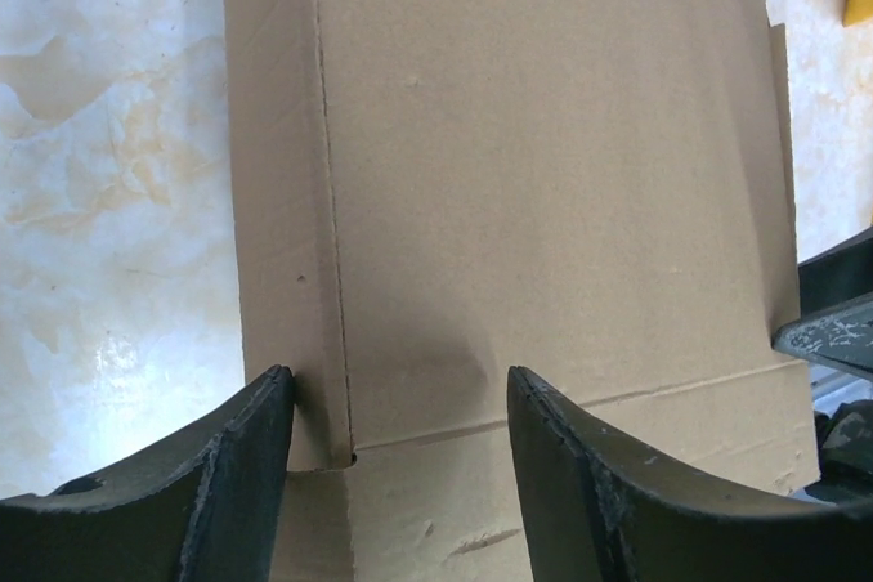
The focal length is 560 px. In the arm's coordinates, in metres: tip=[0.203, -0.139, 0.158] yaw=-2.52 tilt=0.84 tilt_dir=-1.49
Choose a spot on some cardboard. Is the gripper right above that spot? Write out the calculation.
Cardboard: pixel (511, 205)
Where the gripper would land: (401, 380)
Gap right in the image: about 0.042 m
Gap up in the image: about 0.046 m
Image right, in the arm's axes = (cos(yaw), sin(yaw)) = (cos(-2.52), sin(-2.52)) = (-0.813, -0.582)
Image up, in the arm's axes = (-sin(yaw), cos(yaw)) = (0.582, -0.813)
Move = gap right * image right + gap up * image up = 0.042 * (-0.813, -0.582) + 0.046 * (0.582, -0.813) = (-0.007, -0.062) m
New position = tip + move = (0.203, -0.139) + (-0.007, -0.062) = (0.196, -0.201) m
Distance to move = sqrt((-0.007)^2 + (-0.062)^2) = 0.062 m
Lined up (within 0.02 m)? 0.062 >= 0.02, so no
